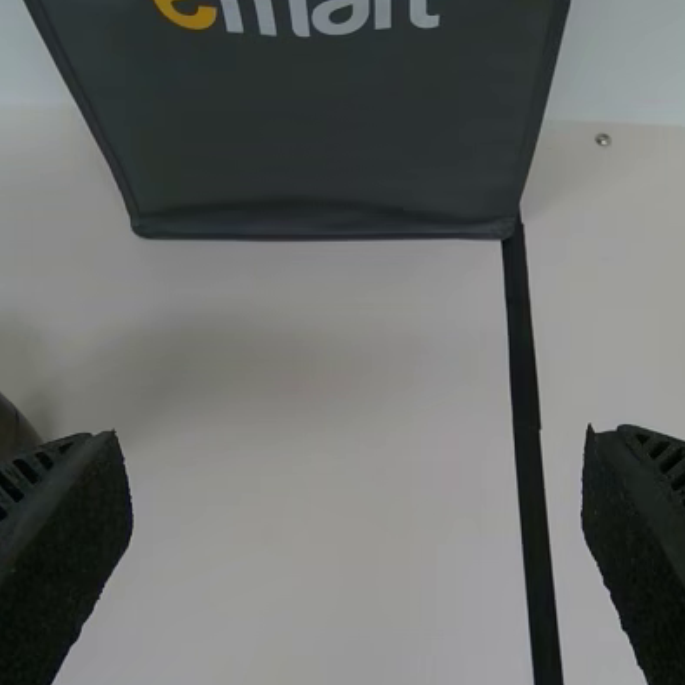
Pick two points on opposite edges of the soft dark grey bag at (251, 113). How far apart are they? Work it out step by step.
Physical span ≈ 28.8 cm
Opposite edges: (84, 113), (541, 113)
Apparent span = 541 - 84 = 457 px
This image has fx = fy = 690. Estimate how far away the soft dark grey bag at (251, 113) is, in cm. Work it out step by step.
Distance = focal length * physical span / apparent span = 690 * 28.8 / 457 = 43.5 cm
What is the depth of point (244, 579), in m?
0.420
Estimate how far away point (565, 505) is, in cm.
45.0
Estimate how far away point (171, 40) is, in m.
0.369
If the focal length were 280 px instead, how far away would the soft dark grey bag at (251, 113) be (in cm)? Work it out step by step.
Distance = focal length * physical span / apparent span = 280 * 28.8 / 457 = 17.6 cm
